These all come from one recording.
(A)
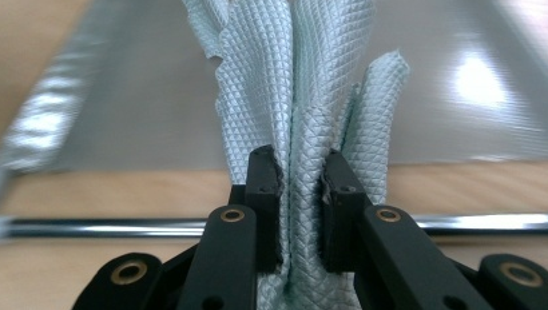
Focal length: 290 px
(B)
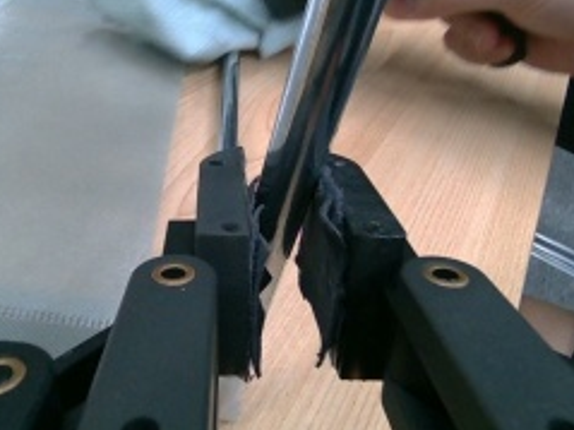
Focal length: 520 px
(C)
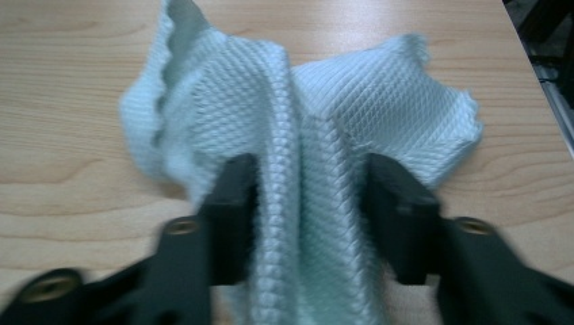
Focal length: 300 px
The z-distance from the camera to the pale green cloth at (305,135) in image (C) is 9 cm.
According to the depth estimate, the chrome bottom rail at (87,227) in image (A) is 12 cm from the camera.
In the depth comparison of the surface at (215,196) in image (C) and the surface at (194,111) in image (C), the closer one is the surface at (215,196) in image (C).
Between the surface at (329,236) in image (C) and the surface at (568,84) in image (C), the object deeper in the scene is the surface at (568,84) in image (C).
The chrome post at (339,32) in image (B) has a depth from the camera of 7 cm.
